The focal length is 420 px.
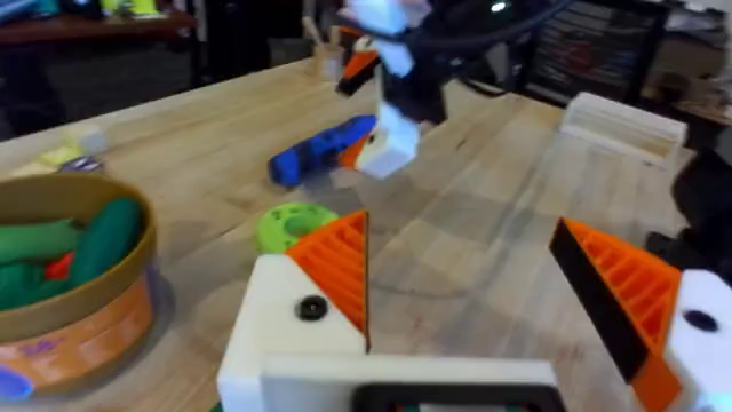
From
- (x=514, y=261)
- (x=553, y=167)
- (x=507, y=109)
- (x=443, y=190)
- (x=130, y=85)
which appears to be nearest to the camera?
(x=514, y=261)

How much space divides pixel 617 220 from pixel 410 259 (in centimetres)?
31.4

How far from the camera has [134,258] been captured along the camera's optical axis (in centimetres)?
25.3

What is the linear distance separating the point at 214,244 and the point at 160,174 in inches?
5.81

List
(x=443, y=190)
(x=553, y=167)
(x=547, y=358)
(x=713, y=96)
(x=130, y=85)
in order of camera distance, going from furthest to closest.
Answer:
(x=130, y=85) → (x=713, y=96) → (x=553, y=167) → (x=443, y=190) → (x=547, y=358)

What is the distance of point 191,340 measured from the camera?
0.324 meters

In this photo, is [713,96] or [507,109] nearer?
[507,109]

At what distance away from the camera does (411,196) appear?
530mm

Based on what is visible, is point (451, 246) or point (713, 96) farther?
point (713, 96)

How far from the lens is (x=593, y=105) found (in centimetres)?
76.4

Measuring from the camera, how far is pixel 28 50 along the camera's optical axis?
1.243m

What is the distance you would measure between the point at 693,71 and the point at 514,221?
162.2 centimetres

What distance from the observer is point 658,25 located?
1.427 meters

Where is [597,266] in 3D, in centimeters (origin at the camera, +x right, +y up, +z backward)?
(7.9, -1.9, -14.1)

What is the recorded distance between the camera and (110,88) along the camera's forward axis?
8.769 ft

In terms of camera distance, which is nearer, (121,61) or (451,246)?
(451,246)

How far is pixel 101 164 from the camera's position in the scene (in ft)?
1.490

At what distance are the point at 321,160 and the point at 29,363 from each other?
35.5 cm

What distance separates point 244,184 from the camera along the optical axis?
0.503 m

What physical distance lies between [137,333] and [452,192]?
0.395 m

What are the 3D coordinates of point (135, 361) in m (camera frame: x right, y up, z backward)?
(-0.166, -0.110, -0.304)

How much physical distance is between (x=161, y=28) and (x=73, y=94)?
1558mm

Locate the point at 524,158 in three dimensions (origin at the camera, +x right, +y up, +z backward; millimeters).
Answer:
(258, 83, -665)
